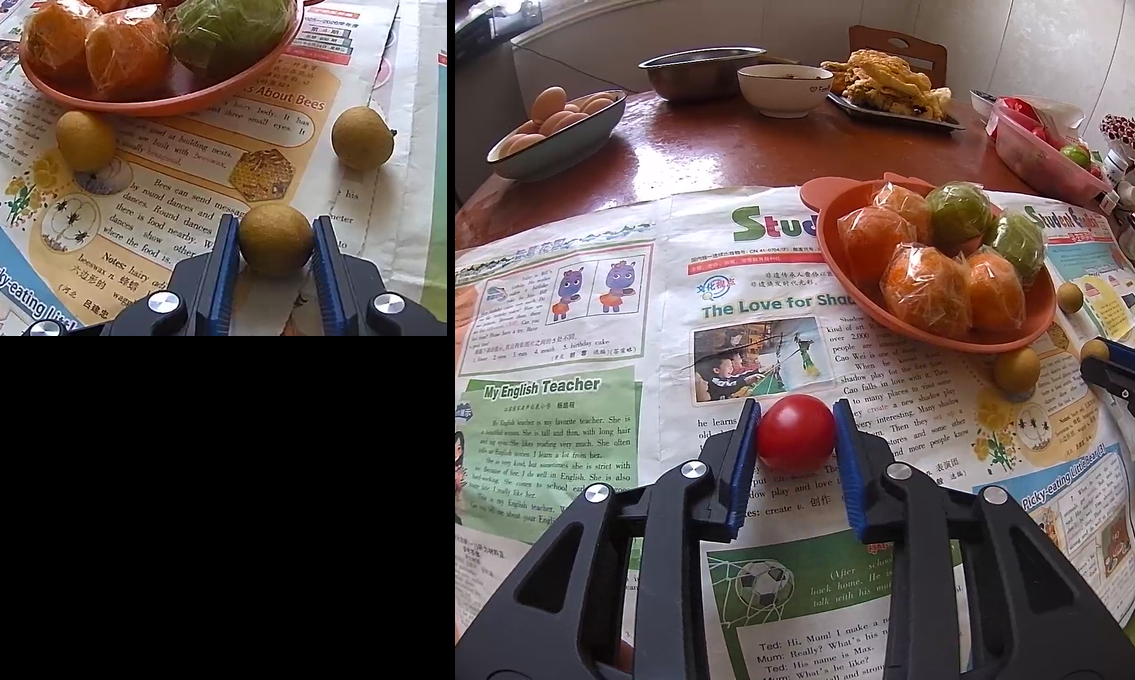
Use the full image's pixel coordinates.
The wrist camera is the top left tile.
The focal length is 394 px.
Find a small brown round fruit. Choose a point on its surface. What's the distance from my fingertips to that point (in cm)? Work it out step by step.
Where the fingertips would meet: pixel (278, 240), depth ≈ 12.9 cm
Small brown round fruit: pixel (276, 239), depth ≈ 11.0 cm
Ahead = object depth − fingertip depth = 11.0 − 12.9 = -1.9 cm
Right of the fingertips ≈ -0.1 cm
Down from the fingertips ≈ -0.6 cm
Straight-line distance = √(ahead² + right² + down²) = √((-1.9)² + (-0.1)² + (-0.6)²) = 2.0 cm
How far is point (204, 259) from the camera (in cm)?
9.5
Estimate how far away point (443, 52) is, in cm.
18.9
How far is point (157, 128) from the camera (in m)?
0.167
